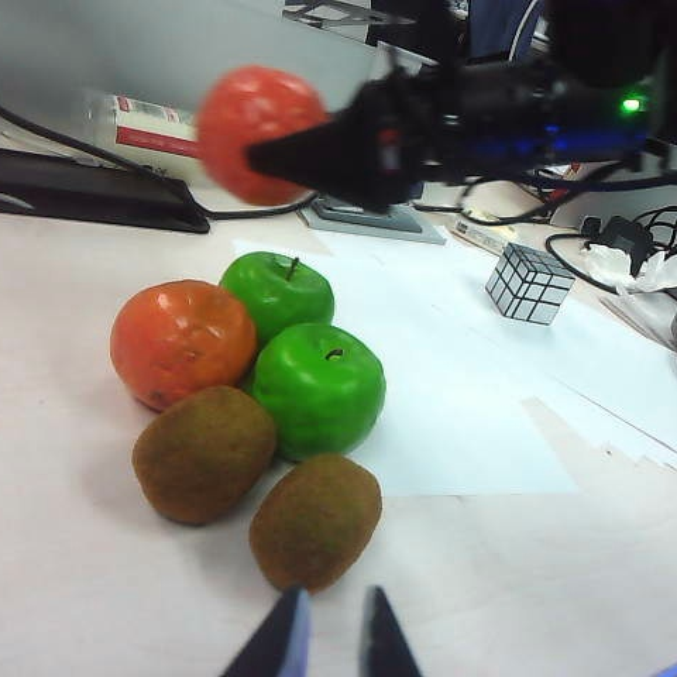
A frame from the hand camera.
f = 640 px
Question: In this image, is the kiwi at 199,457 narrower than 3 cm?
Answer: no

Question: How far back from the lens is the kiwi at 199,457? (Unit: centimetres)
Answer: approximately 29.8 cm

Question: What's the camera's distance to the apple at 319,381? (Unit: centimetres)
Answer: approximately 34.3 cm

